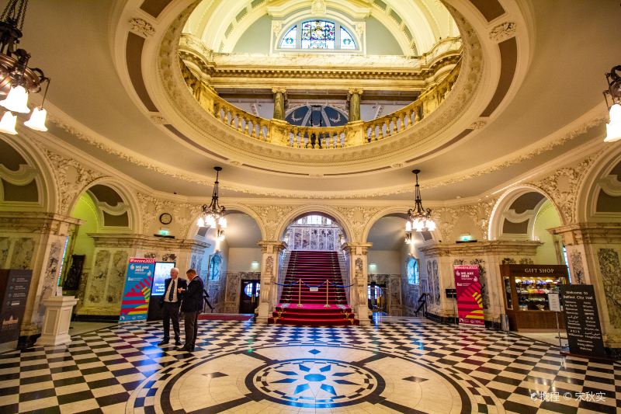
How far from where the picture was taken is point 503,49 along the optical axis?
3590 mm

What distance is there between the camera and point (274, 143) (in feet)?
24.4

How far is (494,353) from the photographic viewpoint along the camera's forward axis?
566cm

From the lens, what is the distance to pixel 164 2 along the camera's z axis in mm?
3158

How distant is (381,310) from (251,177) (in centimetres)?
991

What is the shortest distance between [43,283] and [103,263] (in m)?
2.91

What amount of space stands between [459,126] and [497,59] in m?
1.75

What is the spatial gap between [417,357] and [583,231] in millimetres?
4417

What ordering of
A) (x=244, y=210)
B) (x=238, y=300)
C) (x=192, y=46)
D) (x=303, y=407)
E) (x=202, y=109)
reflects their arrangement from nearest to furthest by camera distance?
(x=303, y=407)
(x=202, y=109)
(x=192, y=46)
(x=244, y=210)
(x=238, y=300)

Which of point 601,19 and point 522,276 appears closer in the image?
point 601,19

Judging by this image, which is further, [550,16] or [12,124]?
[550,16]

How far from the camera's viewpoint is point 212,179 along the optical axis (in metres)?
8.62

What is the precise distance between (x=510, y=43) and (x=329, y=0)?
29.0 feet

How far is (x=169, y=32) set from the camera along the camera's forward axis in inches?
155

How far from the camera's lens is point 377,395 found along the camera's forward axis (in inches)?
135

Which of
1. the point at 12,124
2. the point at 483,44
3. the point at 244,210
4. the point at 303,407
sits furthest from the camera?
the point at 244,210

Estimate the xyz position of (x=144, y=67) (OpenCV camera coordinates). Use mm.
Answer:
(-2362, -1981, 4031)

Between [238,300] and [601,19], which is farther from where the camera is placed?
[238,300]

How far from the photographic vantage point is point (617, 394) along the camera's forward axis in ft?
12.0

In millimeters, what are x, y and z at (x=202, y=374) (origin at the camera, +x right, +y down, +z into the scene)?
(-1535, 2395, 4039)

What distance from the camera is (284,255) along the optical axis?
14.8 metres

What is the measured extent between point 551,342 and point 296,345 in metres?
6.13

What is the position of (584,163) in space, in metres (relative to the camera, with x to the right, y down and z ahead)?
(5.64, -0.90, 5.83)
